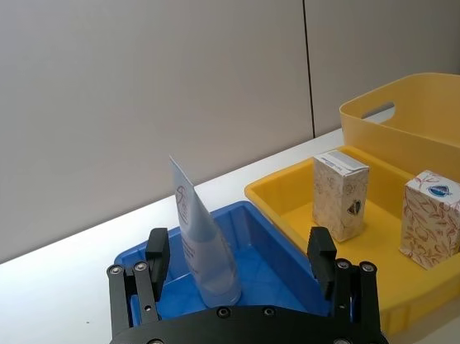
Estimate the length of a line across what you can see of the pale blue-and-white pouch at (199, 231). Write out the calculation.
True span ≈ 3.6 cm
Opposite edges: (182, 240), (216, 224)
Span in pixels = √((216 - 182)² + (240 - 224)²) = 38 px
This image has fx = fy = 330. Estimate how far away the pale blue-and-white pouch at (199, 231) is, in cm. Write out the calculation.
Distance from the camera = focal length × true span / span in pixels = 330 × 3.6 / 38 = 31.3 cm
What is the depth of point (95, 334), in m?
0.37
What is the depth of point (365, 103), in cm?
51.6
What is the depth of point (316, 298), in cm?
30.5
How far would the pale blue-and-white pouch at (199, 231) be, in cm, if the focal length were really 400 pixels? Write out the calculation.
Distance from the camera = focal length × true span / span in pixels = 400 × 3.6 / 38 = 37.9 cm
